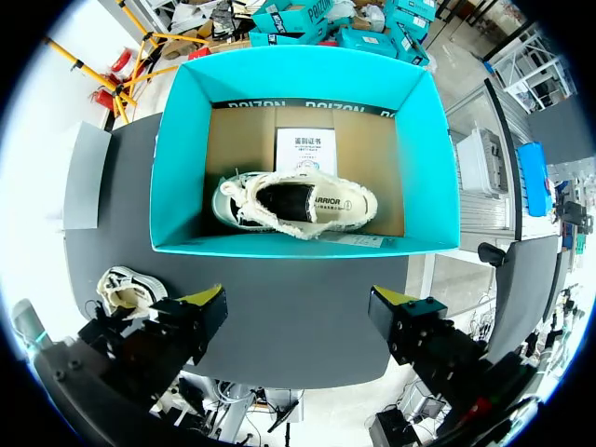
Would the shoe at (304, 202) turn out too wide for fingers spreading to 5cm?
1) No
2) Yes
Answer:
2)
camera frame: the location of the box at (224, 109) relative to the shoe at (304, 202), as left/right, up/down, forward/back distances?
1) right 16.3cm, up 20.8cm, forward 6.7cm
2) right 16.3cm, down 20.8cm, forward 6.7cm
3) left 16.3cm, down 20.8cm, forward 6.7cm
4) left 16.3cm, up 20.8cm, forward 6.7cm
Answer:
4)
